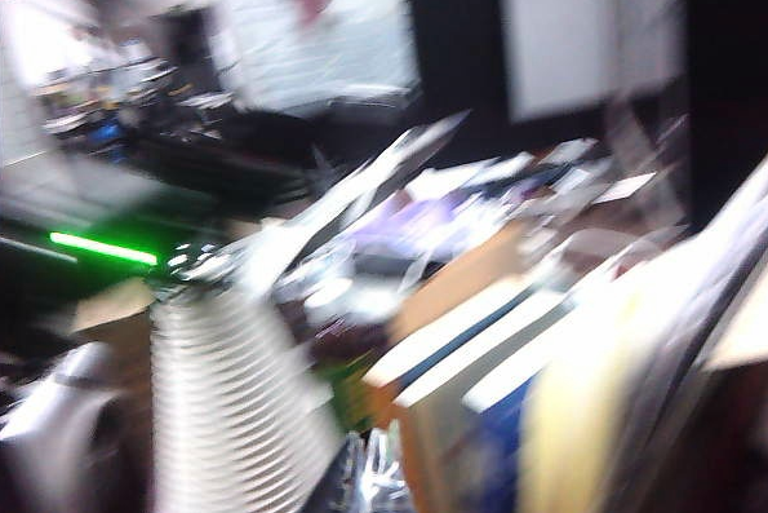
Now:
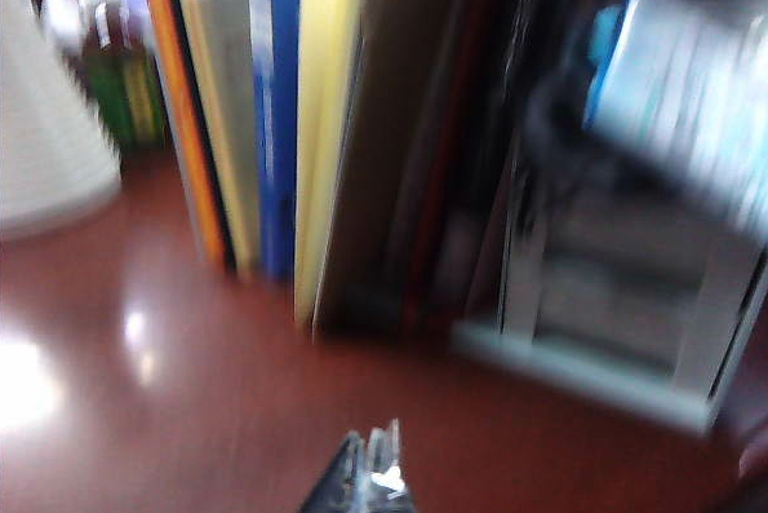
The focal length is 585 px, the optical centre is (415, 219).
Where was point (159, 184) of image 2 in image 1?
hidden
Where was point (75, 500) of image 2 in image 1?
out of view
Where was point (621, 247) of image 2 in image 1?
out of view
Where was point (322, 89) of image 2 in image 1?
out of view
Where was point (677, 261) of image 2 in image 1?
out of view
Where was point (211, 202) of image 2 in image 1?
out of view
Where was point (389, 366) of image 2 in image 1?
out of view
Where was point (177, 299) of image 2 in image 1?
out of view
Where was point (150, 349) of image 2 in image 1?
out of view
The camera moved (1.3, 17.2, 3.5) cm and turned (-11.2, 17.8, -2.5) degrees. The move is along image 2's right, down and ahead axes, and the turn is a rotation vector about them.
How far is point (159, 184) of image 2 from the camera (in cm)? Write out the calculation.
Match in image 1: hidden, so can't triangulate
Depth by eye ≈ 54.0 cm
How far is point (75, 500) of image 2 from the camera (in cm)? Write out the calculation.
Match in image 1: out of view, so can't triangulate
Depth by eye ≈ 27.4 cm
